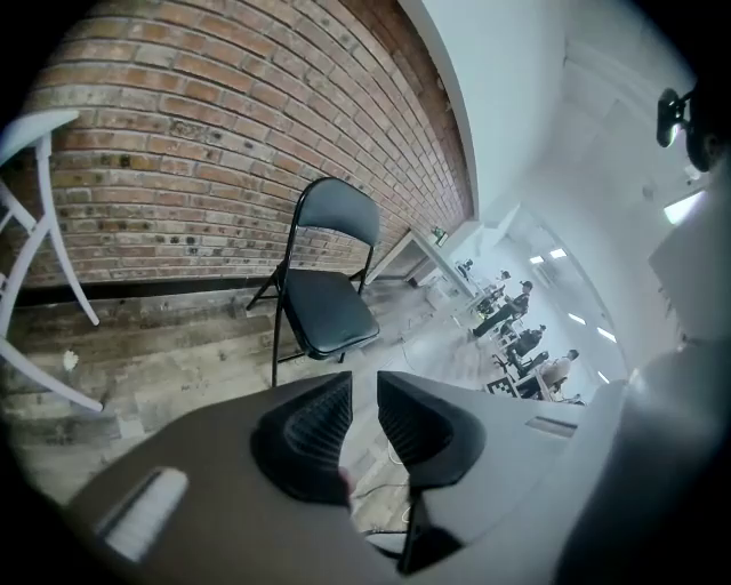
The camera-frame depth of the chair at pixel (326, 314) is 25.0 inches.
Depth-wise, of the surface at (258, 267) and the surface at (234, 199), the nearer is the surface at (234, 199).
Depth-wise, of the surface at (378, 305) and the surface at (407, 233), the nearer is the surface at (407, 233).
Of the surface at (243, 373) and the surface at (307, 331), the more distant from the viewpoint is the surface at (243, 373).
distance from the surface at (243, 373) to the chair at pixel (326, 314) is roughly 19.0 inches
